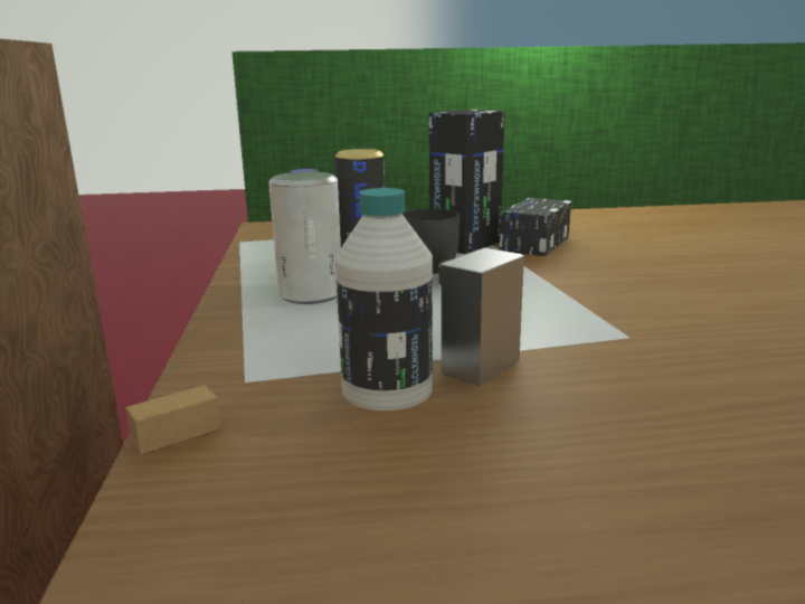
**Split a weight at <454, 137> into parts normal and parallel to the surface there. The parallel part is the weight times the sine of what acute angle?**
90 degrees.

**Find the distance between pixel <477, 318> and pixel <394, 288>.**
7.5 cm.

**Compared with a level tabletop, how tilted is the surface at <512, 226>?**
90 degrees.

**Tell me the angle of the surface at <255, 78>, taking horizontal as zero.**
90 degrees.

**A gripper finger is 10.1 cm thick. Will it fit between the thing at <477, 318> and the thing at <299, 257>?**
Yep.

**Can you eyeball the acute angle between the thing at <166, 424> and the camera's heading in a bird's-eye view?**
55 degrees.

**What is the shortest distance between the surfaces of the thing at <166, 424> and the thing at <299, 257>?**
22.1 cm.

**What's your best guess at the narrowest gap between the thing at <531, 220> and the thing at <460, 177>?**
1.4 cm.

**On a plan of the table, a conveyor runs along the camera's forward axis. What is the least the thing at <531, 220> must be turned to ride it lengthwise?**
29 degrees.

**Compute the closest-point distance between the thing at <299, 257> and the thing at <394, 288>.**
16.4 cm.

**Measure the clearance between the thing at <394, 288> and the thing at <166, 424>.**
8.8 cm.

